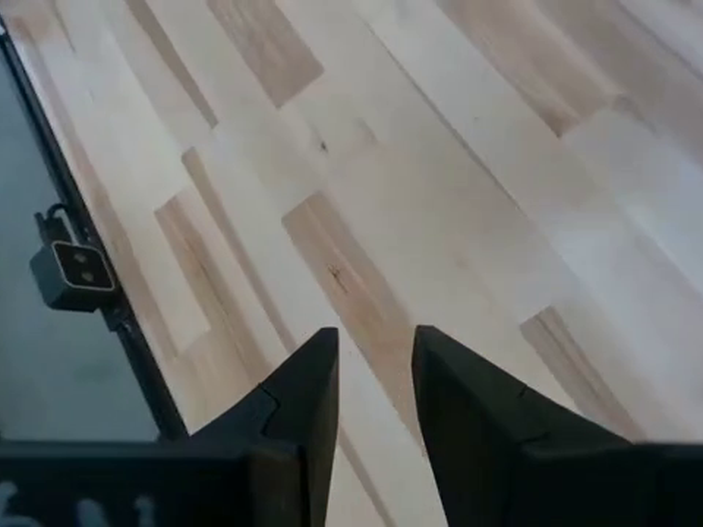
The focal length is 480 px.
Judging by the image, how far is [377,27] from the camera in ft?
1.15

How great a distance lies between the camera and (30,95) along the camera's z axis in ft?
1.50

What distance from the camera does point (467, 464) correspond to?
0.07 metres

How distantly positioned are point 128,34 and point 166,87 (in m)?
0.08

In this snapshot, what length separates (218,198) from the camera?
36.7cm

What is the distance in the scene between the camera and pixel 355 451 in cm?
30.3

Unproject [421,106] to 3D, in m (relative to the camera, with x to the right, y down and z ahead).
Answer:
(0.047, -0.108, 0.329)

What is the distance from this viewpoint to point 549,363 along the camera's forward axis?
27.8 cm

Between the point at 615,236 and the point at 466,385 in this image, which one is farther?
the point at 615,236

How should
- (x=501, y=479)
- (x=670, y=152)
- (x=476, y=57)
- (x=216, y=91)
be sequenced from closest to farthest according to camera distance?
(x=501, y=479), (x=670, y=152), (x=476, y=57), (x=216, y=91)

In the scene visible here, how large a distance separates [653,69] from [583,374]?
0.18 metres

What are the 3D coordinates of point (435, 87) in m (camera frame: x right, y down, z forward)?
(0.057, -0.121, 0.328)

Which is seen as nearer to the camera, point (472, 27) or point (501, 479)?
point (501, 479)

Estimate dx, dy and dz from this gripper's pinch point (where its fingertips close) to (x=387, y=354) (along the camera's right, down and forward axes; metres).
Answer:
(0.017, 0.039, 0.198)

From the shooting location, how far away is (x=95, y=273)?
1.184ft

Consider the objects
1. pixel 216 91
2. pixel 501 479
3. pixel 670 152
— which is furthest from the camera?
pixel 216 91

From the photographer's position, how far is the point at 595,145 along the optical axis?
0.954ft

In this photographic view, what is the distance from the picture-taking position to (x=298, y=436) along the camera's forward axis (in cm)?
6.0

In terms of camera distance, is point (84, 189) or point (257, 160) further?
point (84, 189)

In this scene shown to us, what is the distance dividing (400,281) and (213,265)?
0.476ft

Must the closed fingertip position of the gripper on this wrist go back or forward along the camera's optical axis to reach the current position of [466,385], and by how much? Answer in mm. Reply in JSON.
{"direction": "back", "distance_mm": 34}

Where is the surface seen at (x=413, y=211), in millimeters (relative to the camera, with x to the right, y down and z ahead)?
(41, -34, 318)

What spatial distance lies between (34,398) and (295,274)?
1526 millimetres

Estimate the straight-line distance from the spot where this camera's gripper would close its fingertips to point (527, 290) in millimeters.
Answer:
205

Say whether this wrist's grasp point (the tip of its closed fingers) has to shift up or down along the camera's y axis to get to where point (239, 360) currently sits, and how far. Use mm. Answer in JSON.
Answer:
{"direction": "down", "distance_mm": 51}

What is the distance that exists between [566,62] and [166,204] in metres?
0.31

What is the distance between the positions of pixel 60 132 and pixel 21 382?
1.40 meters
